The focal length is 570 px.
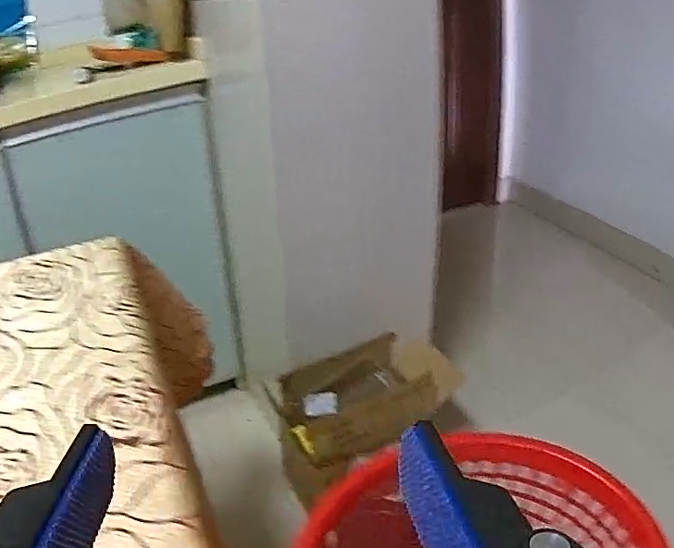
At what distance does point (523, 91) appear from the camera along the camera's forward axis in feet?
6.952

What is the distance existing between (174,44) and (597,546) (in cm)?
100.8

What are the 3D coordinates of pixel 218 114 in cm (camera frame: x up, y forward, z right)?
(28.9, 98.1, -20.8)

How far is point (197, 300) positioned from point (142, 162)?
0.331 metres

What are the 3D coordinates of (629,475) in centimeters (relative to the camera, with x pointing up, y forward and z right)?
(-42.4, 107.5, 65.3)

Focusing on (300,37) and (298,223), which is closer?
(300,37)

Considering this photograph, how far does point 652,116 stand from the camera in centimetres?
163.2

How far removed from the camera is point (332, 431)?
0.928m

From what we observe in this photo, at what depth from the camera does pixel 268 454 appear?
1180 millimetres

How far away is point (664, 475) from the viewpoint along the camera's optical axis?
1061 millimetres

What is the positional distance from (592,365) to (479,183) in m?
1.083

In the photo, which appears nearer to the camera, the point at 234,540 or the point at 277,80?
the point at 277,80

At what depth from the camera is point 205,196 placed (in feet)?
3.583

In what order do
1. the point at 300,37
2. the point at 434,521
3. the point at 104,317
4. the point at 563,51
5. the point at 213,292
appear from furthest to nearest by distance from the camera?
1. the point at 563,51
2. the point at 213,292
3. the point at 300,37
4. the point at 104,317
5. the point at 434,521

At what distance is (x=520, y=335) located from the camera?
1.529 metres

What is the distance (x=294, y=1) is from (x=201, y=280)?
2.065ft

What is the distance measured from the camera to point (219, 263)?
46.14 inches
